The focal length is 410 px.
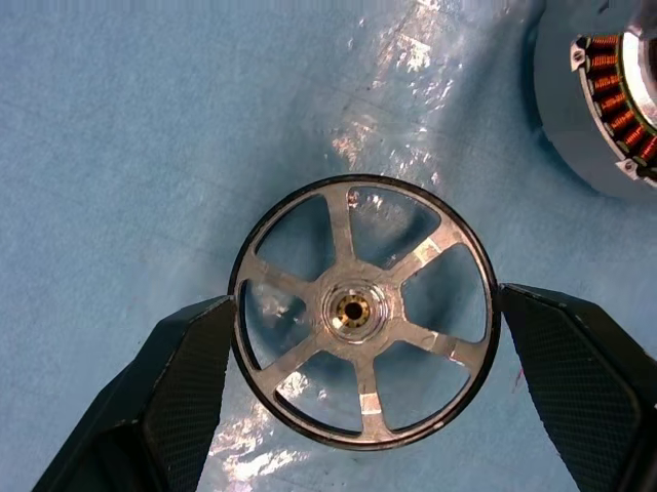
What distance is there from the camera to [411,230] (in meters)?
0.145

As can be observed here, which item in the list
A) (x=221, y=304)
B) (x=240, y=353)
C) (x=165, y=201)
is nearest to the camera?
(x=221, y=304)

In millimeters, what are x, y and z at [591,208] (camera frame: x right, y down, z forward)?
(94, -14, 144)

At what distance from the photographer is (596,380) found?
0.220ft

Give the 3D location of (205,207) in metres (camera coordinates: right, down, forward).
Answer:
(-0.045, -0.015, 0.148)

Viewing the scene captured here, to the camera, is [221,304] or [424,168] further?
[424,168]

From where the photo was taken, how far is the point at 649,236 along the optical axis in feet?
0.474

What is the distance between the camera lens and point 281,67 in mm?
140

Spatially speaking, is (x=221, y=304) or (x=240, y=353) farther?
(x=240, y=353)

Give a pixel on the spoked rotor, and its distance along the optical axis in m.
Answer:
[361,313], 0.120 m

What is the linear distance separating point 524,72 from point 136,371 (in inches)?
5.80

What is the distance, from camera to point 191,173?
146mm

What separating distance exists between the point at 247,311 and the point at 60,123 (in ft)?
0.320

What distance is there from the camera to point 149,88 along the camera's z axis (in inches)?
5.62

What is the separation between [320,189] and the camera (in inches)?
4.93

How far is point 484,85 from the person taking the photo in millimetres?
139

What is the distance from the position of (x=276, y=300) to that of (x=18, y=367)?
0.107 meters

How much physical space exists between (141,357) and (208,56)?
0.368ft
